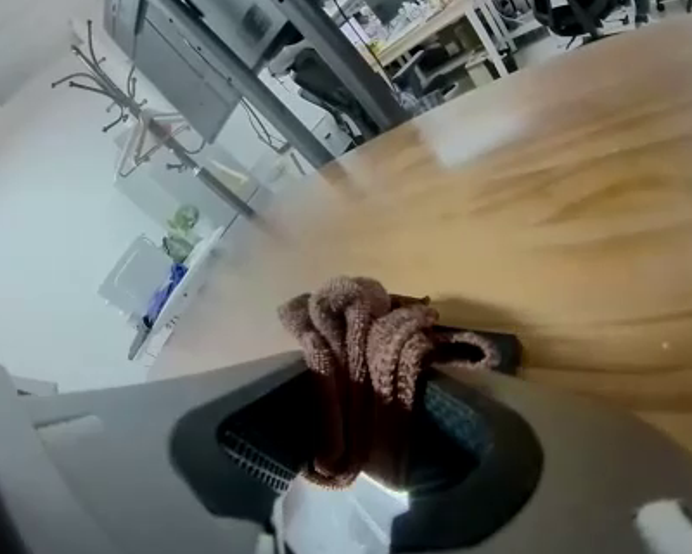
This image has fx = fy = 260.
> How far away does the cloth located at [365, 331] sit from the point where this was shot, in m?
0.089 m
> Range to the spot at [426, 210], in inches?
7.9 in
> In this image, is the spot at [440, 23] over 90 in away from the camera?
no
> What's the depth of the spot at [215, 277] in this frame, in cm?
62.9 cm
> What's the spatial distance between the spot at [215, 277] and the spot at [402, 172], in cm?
54.7 cm
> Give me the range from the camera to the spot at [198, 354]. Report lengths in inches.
15.8 in
